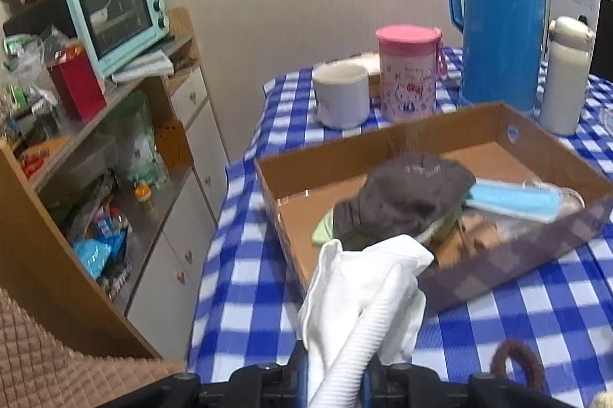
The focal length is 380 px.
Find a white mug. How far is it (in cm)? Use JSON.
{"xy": [341, 92], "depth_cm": 49.2}
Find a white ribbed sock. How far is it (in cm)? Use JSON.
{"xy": [367, 301], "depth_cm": 13.1}
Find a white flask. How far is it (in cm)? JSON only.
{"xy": [565, 77], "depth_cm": 43.5}
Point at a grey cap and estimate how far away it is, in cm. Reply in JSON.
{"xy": [412, 194], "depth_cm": 35.6}
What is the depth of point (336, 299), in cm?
13.1
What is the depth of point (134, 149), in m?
0.959
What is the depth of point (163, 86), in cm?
90.6
